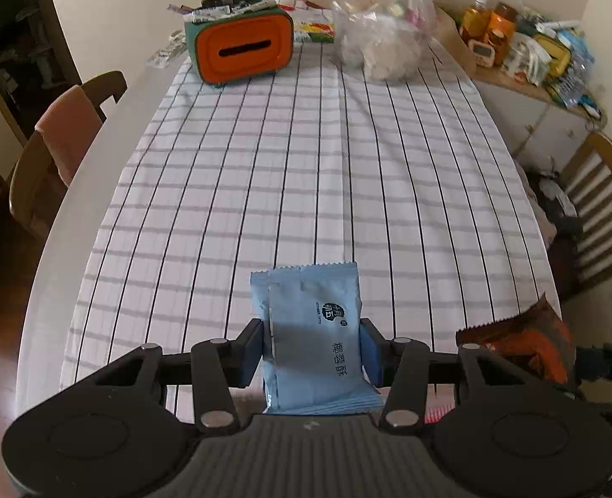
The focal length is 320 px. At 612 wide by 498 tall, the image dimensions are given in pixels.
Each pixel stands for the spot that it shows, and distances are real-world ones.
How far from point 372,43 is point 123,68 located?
89.4cm

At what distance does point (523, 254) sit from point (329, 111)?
40.4cm

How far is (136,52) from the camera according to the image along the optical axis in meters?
0.812

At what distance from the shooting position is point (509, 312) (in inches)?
13.95

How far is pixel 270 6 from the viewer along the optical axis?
1.547 feet

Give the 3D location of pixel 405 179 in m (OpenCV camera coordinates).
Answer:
(0.150, -0.106, 0.452)

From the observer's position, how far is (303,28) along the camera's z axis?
65.6 cm

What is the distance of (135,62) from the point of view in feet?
2.773

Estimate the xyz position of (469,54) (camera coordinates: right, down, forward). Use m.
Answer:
(0.405, -0.484, 0.595)

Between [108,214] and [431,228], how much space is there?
46.6cm

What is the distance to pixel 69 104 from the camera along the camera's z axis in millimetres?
504

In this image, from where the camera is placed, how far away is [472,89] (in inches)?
23.70

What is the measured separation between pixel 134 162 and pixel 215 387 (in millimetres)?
486

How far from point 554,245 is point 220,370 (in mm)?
1058

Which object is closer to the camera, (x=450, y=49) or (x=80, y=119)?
(x=80, y=119)

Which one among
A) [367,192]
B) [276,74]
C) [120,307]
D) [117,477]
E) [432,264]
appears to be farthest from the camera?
[276,74]

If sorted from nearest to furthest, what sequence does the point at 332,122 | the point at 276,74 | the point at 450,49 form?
the point at 332,122 < the point at 276,74 < the point at 450,49

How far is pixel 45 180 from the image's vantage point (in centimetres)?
51.5

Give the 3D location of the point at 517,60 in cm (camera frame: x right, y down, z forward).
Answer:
(55.8, -50.3, 58.4)

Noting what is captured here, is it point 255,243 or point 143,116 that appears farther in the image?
point 143,116

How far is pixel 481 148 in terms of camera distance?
1.658 ft

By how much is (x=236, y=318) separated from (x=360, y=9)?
1.954 ft

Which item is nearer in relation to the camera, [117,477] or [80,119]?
[117,477]
